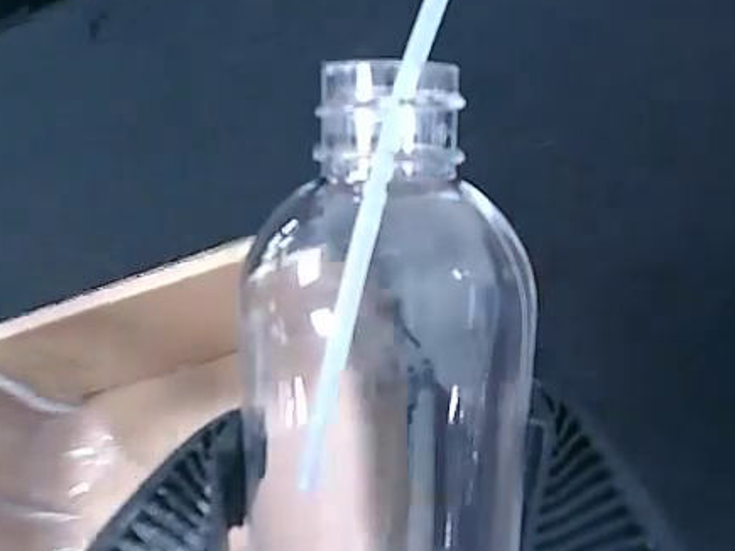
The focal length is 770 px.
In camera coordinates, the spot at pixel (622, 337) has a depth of 214 mm.
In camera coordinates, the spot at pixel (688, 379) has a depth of 202 mm.
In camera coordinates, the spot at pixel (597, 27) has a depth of 261 mm.
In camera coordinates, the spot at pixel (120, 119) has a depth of 349 mm.
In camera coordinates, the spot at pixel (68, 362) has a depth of 267 mm.
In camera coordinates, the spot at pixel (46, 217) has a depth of 344 mm.
